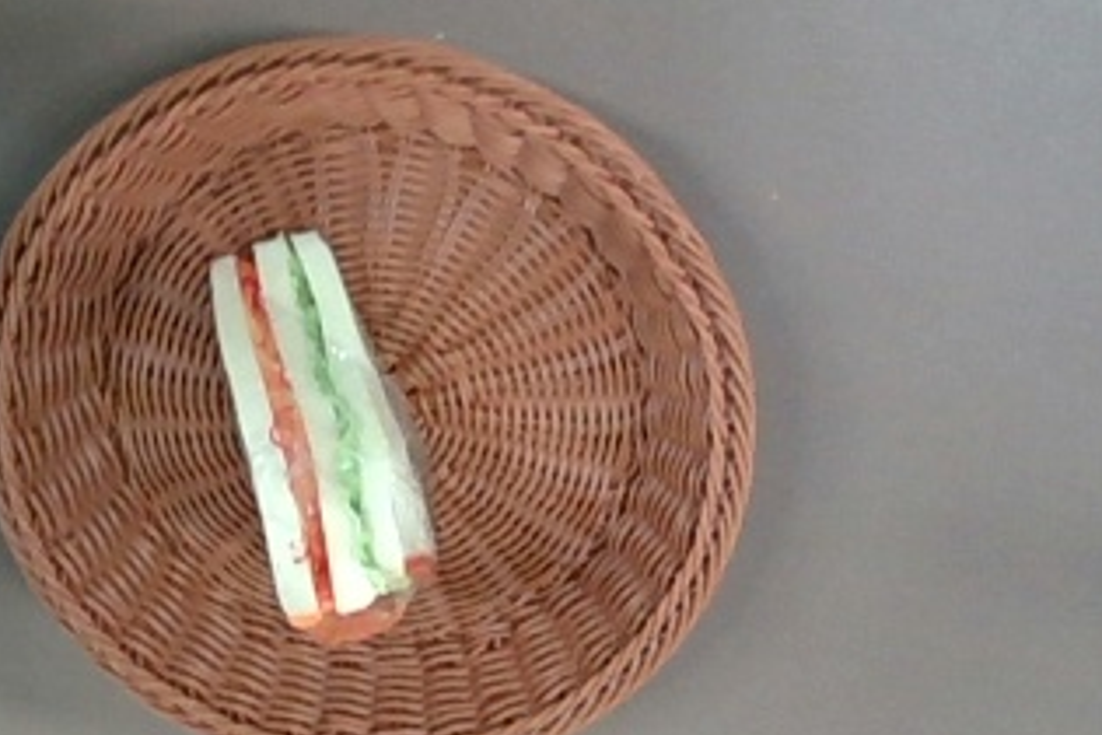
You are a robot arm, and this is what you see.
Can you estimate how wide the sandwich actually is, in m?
The sandwich has a width of 0.056 m.
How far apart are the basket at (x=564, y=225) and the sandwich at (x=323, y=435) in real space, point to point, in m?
The straight-line distance between the basket and the sandwich is 0.128 m.
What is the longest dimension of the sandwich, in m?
End to end, the sandwich spans about 0.149 m.
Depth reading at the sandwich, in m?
The sandwich appears at a camera distance of 0.471 m.
